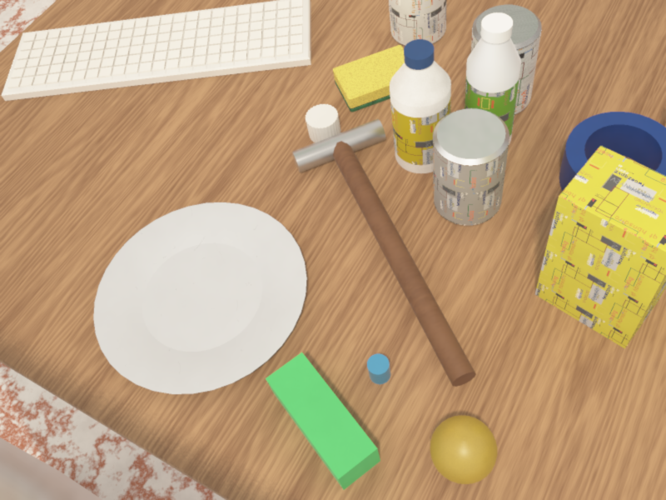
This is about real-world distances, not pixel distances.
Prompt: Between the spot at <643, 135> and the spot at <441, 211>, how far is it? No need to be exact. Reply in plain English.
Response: Estimated: 0.23 meters.

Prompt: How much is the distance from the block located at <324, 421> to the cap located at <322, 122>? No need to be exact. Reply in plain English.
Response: The distance is about 0.37 meters.

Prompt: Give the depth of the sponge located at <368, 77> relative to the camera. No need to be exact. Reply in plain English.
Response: 0.84 meters.

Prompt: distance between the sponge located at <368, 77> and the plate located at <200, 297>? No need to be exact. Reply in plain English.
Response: 0.35 meters or so.

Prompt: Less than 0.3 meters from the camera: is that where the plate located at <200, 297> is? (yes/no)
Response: no

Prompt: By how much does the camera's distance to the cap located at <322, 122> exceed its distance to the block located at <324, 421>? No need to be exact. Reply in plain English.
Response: The cap located at <322, 122> sits 0.21 meters further back.

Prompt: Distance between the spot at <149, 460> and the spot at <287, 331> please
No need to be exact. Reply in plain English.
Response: Estimated: 0.99 meters.

